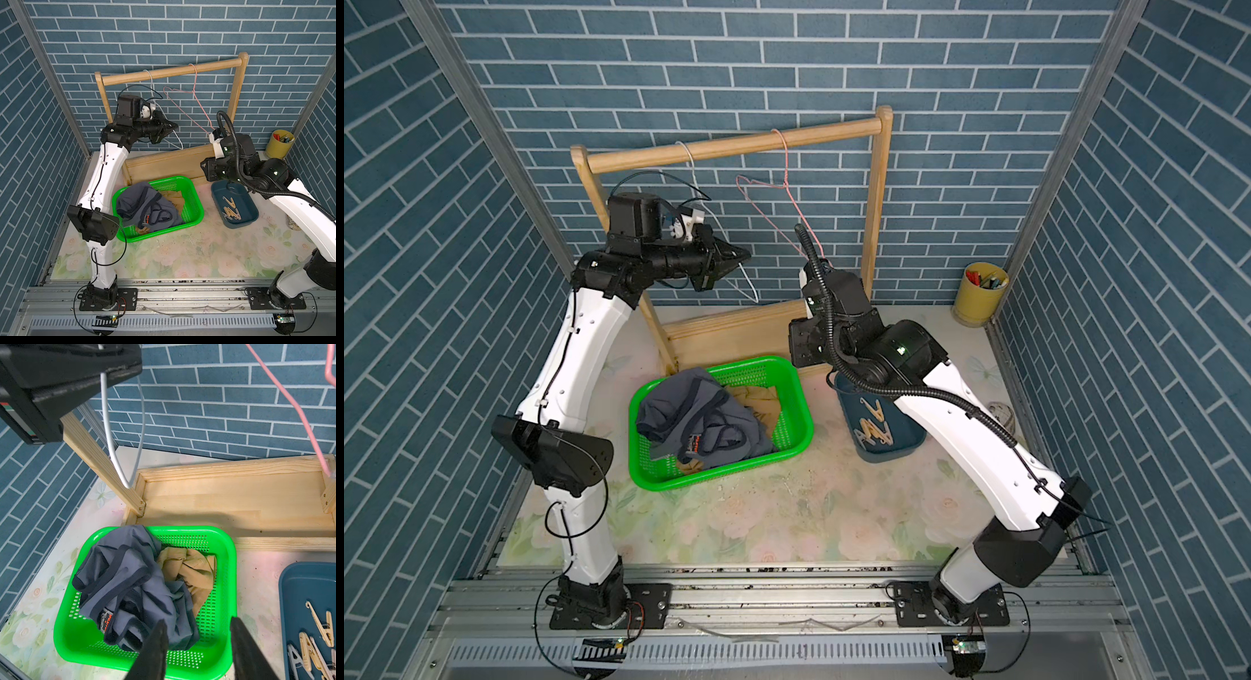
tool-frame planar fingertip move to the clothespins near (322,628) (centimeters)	25.0 to the right, 25.8 down
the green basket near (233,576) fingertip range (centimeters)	29.1
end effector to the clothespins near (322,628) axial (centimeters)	18.1
